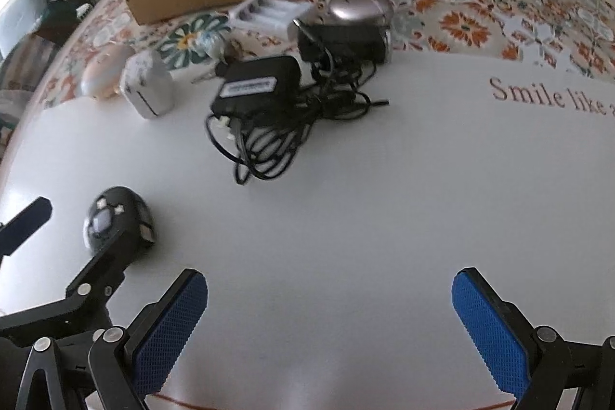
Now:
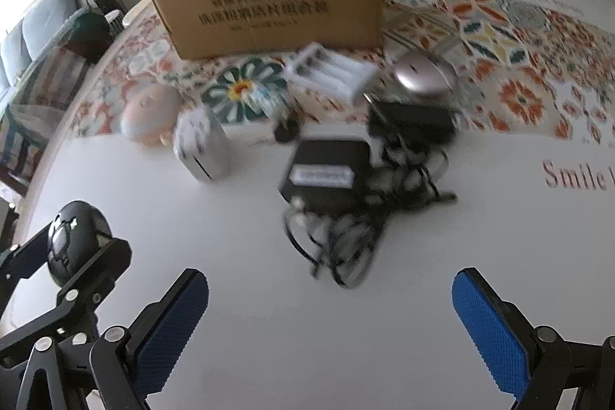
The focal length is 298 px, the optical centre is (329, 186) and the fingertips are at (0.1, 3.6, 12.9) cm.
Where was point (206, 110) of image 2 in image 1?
[151, 51]
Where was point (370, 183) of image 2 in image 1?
[299, 95]
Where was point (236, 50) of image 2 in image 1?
[187, 9]
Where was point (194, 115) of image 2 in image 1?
[140, 56]
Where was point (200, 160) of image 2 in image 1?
[144, 94]
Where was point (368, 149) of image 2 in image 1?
[298, 69]
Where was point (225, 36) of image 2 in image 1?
out of view
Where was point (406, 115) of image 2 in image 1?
[335, 35]
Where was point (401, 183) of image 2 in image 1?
[328, 90]
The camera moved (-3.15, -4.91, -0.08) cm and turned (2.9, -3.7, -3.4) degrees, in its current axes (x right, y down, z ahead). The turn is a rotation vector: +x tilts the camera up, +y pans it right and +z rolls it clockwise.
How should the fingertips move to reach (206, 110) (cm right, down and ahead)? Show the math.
In image 1: (151, 51)
Lens distortion: too large to triangulate
Depth ≈ 20.3 cm
Right of the camera ≈ -9.1 cm
Down from the camera ≈ -5.7 cm
Offset = (right, down, depth) − fingertips = (-9.1, -5.7, 20.3) − (0.1, 3.6, 12.9) = (-9.2, -9.3, 7.4) cm
Would the fingertips close on that exact spot? no
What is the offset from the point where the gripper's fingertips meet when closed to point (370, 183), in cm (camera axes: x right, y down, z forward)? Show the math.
In image 1: (299, 95)
Lens distortion: small
With the camera's turn undone = (299, 95) rotated by (-2.9, 3.7, 3.4) degrees = (324, 111)
Shift in y = 111 − 183 = -72 px
Pixels from centre = 111 − 186 = -75 px
Depth = (focal length × move down − pixels from centre × move ahead) / shift = (298 × (-4.91) − (-75) × (-0.08)) / (-72) = (-1463.18 − 6) / (-72) = -1469.18 / (-72) = 20.4 cm
Right of the camera = (x − centre x) × depth / focal length = (370 − 329) × 20.4 / 298 = 2.8 cm
Down from the camera = (y − centre y) × depth / focal length = (183 − 186) × 20.4 / 298 = -0.2 cm
Offset = (right, down, depth) − fingertips = (2.8, -0.2, 20.4) − (0.1, 3.6, 12.9) = (2.7, -3.8, 7.5) cm
Would the fingertips close on that exact spot? no
